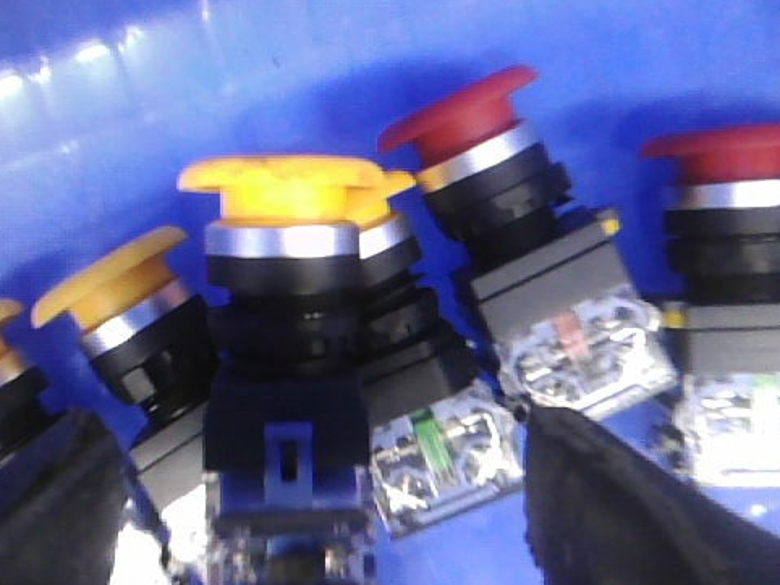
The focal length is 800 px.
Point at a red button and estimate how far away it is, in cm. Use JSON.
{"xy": [468, 117], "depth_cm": 15.5}
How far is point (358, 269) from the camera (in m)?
0.129
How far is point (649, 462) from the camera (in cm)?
9.5
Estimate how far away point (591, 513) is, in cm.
9.3
